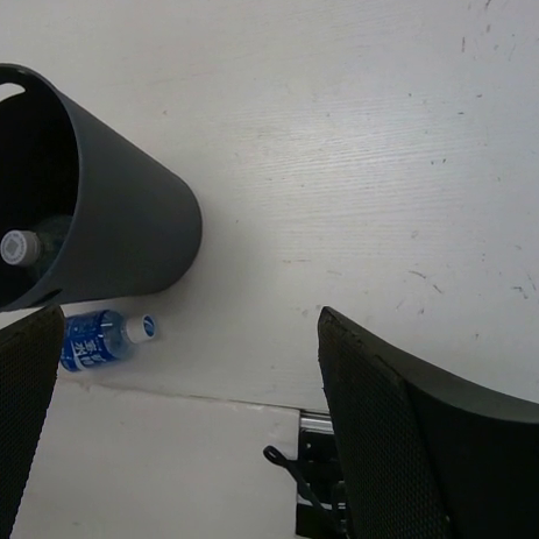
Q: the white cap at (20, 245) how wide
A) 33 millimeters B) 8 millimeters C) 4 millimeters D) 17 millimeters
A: A) 33 millimeters
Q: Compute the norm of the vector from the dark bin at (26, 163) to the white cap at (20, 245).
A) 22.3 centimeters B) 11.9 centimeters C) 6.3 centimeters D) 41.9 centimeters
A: B) 11.9 centimeters
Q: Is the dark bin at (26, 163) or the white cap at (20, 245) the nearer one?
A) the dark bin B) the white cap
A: B) the white cap
